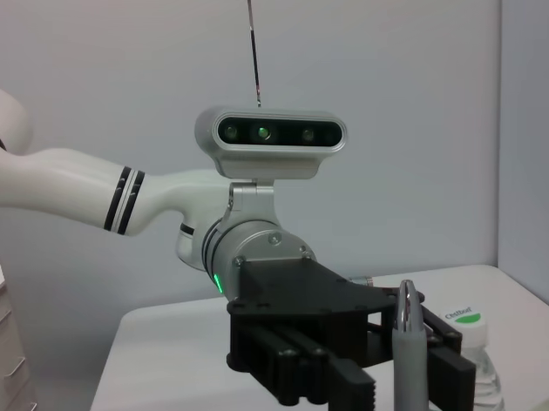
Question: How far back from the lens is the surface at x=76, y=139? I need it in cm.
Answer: Somewhere near 74.8 cm.

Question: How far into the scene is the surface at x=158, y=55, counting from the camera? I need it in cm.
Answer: 73.4 cm.

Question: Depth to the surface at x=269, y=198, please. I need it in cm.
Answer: I'd estimate 34.6 cm.

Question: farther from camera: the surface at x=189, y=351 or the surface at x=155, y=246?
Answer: The surface at x=155, y=246, I'd say.

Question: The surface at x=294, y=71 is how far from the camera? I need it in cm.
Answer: 76.1 cm or so.

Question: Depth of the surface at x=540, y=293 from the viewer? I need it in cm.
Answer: I'd estimate 75.1 cm.

